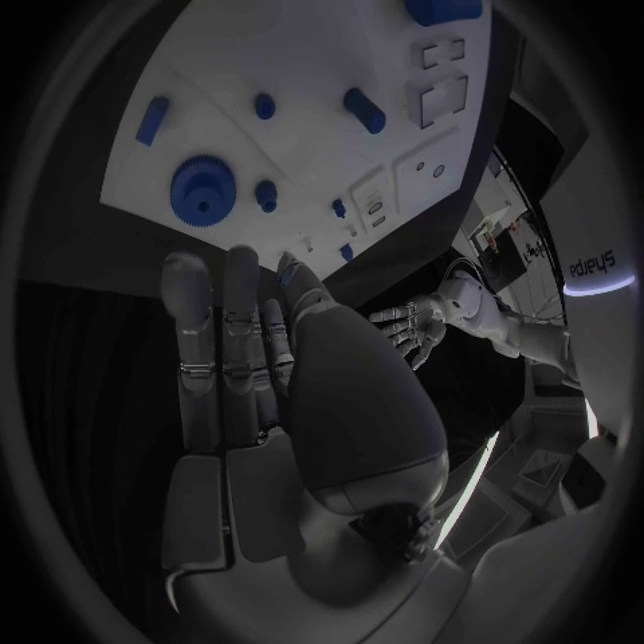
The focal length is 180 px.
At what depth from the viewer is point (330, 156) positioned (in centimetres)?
15.6

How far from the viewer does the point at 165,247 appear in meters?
0.159

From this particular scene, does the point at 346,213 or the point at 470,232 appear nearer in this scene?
the point at 346,213

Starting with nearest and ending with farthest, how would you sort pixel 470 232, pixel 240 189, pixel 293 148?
pixel 293 148 → pixel 240 189 → pixel 470 232

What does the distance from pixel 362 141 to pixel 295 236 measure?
0.454 feet

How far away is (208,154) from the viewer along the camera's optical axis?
10.9 centimetres

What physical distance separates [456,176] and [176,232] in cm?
44.1

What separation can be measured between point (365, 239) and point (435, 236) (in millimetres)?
283

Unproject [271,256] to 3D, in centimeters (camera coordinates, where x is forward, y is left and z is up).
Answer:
(26.6, 7.1, 8.0)

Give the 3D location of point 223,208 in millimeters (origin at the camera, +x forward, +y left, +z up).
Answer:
(147, 92, 88)

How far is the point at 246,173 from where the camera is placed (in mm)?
141

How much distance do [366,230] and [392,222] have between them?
0.061m

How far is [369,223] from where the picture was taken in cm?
27.6

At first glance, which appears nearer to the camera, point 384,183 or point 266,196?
point 266,196

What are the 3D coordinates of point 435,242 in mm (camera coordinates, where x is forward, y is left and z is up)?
(480, -372, 202)

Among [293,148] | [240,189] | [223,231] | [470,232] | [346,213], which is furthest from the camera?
[470,232]

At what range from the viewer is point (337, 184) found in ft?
0.643

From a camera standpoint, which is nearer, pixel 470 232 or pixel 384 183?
pixel 384 183

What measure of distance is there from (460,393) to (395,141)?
3.876ft

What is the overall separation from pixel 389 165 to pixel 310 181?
10.9 cm

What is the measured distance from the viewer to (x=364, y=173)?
0.194 m

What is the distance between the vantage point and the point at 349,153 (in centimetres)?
16.3

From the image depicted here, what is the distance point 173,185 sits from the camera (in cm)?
10.4
